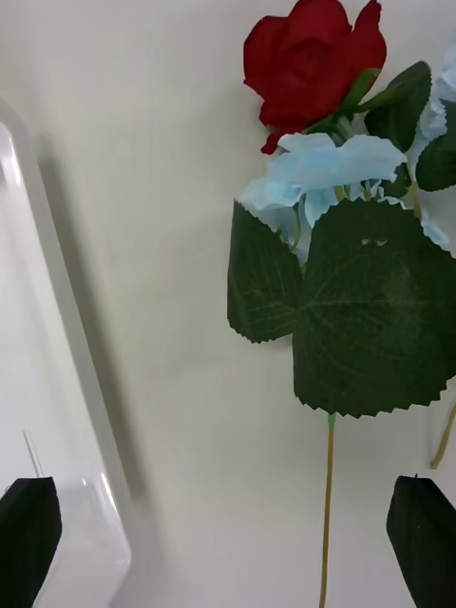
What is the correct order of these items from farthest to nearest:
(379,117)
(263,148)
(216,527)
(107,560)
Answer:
(216,527) → (107,560) → (263,148) → (379,117)

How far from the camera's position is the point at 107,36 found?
26.0 cm

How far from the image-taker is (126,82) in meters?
0.265

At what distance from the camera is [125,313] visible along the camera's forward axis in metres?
0.291

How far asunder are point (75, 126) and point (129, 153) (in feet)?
0.144

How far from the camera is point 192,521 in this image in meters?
0.318

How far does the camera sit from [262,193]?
211 mm

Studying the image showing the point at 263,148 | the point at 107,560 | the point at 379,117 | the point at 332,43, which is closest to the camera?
the point at 332,43

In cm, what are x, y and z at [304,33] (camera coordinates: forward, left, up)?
(20.0, -4.3, 14.7)

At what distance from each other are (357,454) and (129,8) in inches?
14.83

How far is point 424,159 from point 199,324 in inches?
7.39

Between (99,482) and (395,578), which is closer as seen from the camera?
(99,482)

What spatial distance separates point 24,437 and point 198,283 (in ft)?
0.618

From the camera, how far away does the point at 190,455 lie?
0.308 m

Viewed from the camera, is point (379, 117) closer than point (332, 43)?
No

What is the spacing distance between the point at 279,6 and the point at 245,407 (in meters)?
0.294

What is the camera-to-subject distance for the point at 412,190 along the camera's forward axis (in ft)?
0.869

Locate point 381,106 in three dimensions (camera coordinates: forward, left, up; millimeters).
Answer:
(227, -96, 122)

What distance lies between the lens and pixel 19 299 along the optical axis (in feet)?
0.923

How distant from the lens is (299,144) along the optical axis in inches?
8.03

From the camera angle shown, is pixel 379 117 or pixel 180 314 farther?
pixel 180 314

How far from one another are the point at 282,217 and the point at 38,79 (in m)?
0.207

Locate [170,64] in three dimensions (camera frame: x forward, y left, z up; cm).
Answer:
(26.2, 3.9, 17.1)
